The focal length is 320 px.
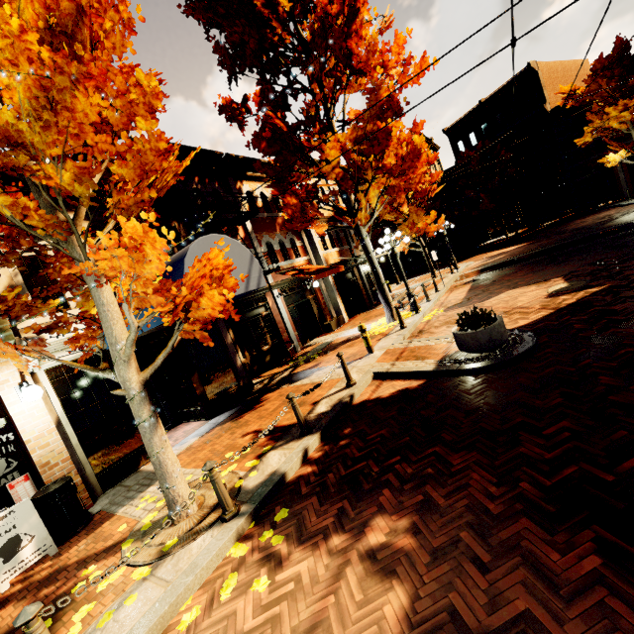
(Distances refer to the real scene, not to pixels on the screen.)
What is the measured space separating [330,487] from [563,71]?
4451cm

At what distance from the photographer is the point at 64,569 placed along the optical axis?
479 centimetres

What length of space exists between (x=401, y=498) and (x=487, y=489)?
95cm

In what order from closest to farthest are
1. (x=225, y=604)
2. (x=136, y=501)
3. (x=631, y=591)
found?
(x=631, y=591)
(x=225, y=604)
(x=136, y=501)

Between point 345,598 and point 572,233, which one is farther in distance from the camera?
point 572,233

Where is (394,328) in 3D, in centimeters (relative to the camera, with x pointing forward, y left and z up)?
(1189, -292, -43)

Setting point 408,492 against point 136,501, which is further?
point 136,501

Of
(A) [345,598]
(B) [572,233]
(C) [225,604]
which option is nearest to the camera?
(A) [345,598]

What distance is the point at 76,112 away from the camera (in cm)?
374

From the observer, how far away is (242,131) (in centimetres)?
1528

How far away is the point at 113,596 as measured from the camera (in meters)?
3.82

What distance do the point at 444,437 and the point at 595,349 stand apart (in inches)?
126

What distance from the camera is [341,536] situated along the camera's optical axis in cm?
355

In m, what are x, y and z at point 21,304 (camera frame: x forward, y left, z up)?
(5.00, 4.66, 0.20)

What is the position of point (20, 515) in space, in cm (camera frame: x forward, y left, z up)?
(516, 483, -324)

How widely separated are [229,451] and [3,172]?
596cm

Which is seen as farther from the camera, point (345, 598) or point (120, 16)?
point (120, 16)

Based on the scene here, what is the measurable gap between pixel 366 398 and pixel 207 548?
13.2ft

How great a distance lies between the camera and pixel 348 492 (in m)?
4.21

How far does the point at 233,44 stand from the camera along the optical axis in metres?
11.1

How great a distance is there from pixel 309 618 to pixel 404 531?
118 centimetres

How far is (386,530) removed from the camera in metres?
3.40

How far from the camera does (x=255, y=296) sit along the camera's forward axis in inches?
541
